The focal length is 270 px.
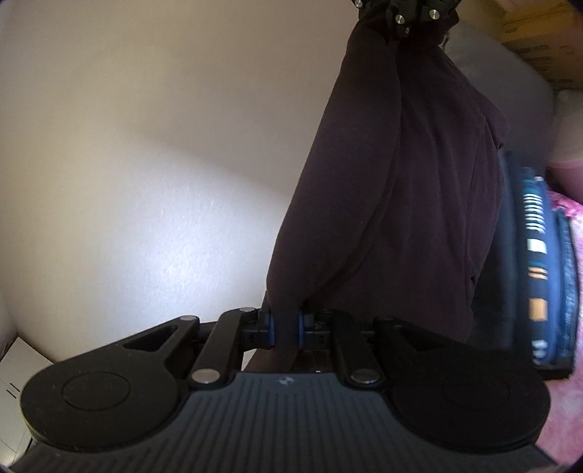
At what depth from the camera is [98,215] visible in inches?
29.28

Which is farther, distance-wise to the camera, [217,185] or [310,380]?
[217,185]

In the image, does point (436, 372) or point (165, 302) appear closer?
point (436, 372)

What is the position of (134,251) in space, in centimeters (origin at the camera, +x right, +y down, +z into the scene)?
(-52.3, 3.5, 79.2)

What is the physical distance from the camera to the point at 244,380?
6.0 cm

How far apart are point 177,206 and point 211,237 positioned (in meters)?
0.14

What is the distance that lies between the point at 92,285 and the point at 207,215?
0.60 meters

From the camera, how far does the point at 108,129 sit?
642mm

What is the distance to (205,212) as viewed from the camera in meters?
0.74

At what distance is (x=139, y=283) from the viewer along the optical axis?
836 millimetres

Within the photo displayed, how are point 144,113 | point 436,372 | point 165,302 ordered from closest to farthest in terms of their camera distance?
1. point 436,372
2. point 144,113
3. point 165,302

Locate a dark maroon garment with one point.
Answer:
(394, 189)

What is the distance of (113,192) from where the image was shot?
28.18 inches

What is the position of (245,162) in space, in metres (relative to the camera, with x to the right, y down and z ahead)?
(-0.122, -0.208, 0.685)

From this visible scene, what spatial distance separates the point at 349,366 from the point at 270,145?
667mm

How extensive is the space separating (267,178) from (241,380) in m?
0.68

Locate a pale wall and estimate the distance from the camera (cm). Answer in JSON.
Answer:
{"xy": [145, 145], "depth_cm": 66.4}

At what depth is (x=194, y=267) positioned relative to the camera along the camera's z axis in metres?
0.81

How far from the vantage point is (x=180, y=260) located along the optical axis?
0.80 m
